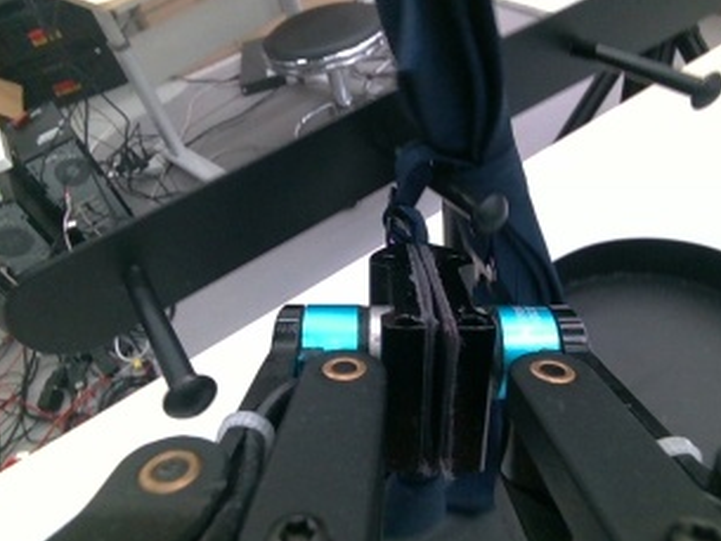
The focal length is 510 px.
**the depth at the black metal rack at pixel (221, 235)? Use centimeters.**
12.0 cm

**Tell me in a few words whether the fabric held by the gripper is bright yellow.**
No, it's dark blue.

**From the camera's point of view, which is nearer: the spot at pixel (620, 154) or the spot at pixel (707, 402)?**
the spot at pixel (707, 402)

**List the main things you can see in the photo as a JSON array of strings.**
["robot gripper", "dark blue fabric", "black bar with pegs", "white table", "round black stool", "cables", "round black pan or tray"]

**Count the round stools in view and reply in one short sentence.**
There is one round stool.

